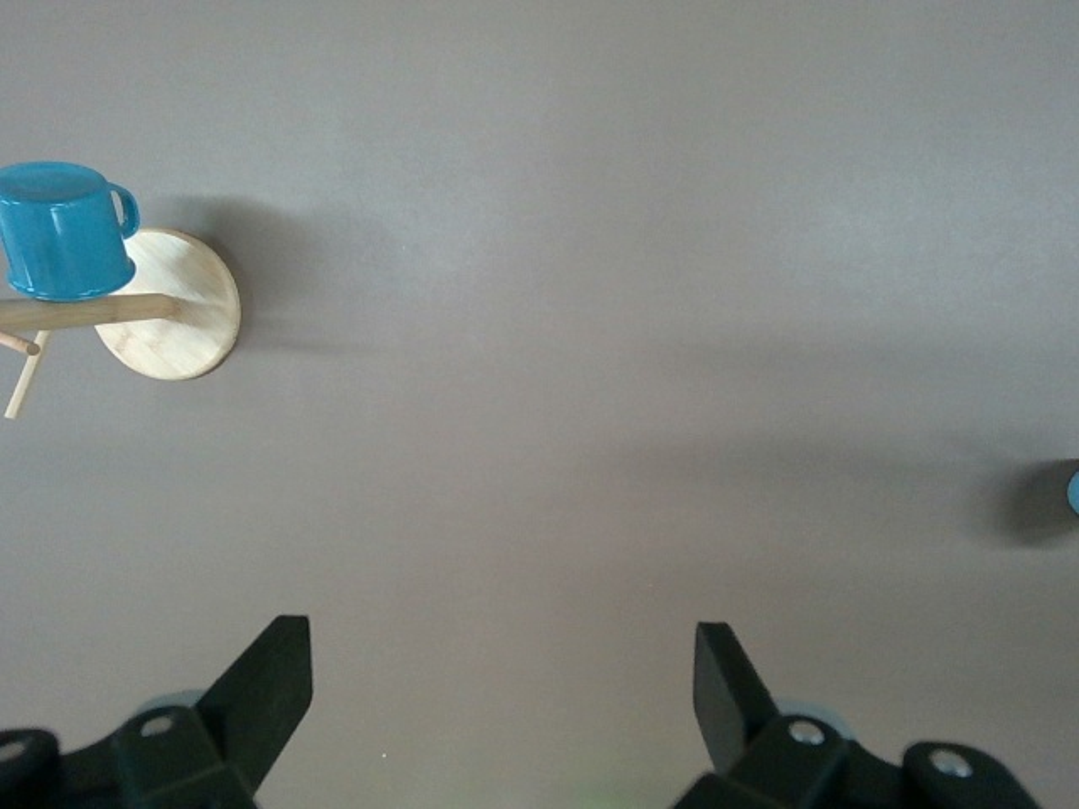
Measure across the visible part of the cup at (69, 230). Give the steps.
Actual span ≈ 8.9 cm
Endpoints: (69, 164), (69, 300)
Span in the image = 300 − 164 = 136 px
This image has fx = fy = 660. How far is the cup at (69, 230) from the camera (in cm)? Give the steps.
Depth = focal length × actual span / span in the image = 660 × 8.9 / 136 = 43.2 cm
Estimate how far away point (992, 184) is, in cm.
52.9
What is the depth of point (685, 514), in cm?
59.6
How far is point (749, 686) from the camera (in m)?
0.119
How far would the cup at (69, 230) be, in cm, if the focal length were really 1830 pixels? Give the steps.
Depth = focal length × actual span / span in the image = 1830 × 8.9 / 136 = 119.8 cm
